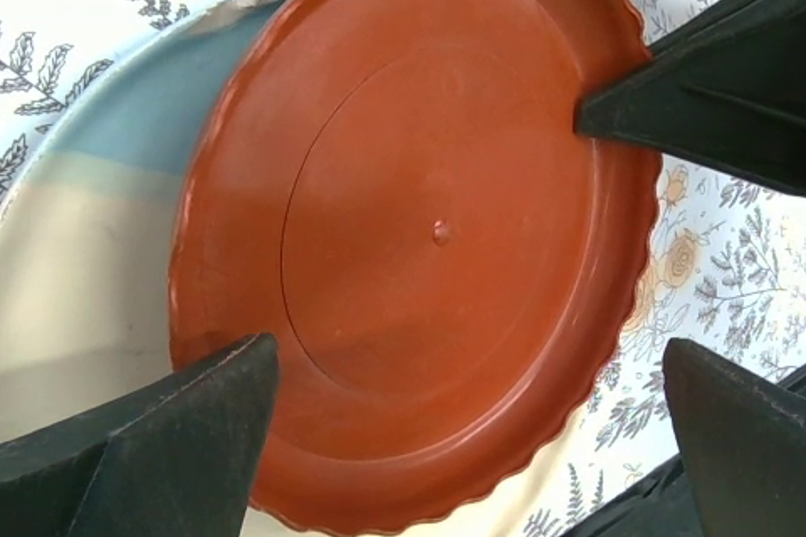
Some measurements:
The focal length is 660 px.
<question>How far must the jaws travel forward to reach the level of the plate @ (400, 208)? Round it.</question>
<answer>5 cm ahead.</answer>
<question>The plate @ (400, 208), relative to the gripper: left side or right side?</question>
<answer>Left!</answer>
